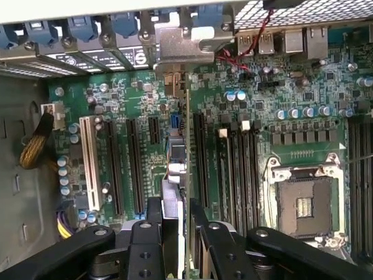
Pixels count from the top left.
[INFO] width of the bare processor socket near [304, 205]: 4.9 centimetres
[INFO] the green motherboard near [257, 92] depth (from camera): 24.8 centimetres
